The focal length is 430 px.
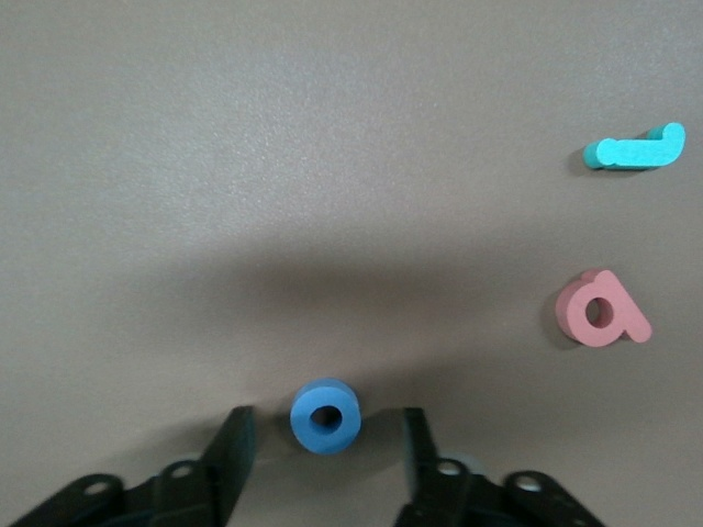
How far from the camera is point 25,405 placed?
0.143 metres

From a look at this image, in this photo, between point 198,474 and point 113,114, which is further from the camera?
point 113,114

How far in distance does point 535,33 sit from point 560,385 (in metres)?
0.128

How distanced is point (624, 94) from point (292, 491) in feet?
0.618

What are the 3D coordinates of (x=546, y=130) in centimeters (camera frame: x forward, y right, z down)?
(15.1, 6.8, -4.9)

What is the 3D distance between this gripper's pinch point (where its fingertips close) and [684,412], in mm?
141

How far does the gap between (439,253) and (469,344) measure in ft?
0.117

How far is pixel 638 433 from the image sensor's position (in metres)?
0.166

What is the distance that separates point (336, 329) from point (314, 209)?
4.3 centimetres

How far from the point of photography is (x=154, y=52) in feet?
0.447

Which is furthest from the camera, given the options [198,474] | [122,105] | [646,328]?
[646,328]

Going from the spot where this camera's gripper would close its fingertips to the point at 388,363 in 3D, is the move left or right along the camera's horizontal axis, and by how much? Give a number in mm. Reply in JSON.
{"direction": "right", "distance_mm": 22}

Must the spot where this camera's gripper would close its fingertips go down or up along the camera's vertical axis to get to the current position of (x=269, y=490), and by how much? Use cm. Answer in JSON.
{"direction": "down", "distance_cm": 1.9}

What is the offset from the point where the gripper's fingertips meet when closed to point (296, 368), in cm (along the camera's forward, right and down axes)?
(-1.4, -1.1, -2.7)

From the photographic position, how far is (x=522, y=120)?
150 mm

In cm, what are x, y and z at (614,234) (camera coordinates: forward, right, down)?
(15.7, 9.7, -1.3)

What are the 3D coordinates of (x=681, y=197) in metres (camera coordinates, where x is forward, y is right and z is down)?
(0.158, 0.123, -0.027)

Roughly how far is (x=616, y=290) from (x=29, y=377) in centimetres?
20.8

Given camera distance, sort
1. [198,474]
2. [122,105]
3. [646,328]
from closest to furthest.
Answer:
[198,474]
[122,105]
[646,328]

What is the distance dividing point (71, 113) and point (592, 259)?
0.187 meters

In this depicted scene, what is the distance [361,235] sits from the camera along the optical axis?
0.488 ft

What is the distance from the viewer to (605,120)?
0.153 m

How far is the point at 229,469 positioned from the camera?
12.9 centimetres

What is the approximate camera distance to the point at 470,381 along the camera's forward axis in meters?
0.158

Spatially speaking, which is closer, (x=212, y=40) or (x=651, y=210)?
(x=212, y=40)

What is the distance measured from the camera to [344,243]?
0.148 metres

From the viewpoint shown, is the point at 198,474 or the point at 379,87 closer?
the point at 198,474
